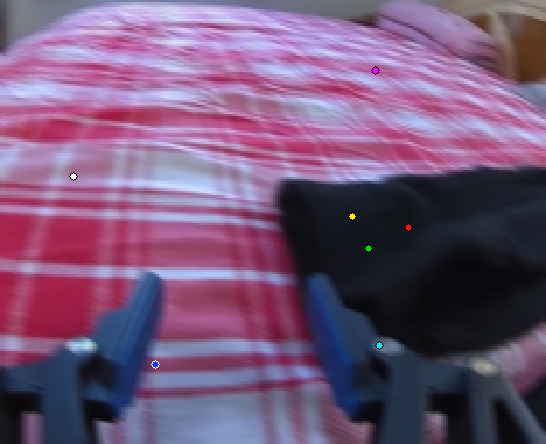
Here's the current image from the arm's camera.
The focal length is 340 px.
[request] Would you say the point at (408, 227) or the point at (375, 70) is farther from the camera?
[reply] the point at (375, 70)
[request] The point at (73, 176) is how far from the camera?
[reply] ~16.7 centimeters
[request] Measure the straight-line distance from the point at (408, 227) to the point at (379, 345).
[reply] ~12.3 centimeters
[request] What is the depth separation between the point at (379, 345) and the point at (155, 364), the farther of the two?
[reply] ~3.4 centimeters
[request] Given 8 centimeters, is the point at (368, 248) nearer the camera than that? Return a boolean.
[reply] false
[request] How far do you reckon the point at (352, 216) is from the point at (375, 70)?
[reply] ~50.8 centimeters
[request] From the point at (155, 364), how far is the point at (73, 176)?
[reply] ~11.7 centimeters
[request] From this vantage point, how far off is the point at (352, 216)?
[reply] ~18.6 centimeters
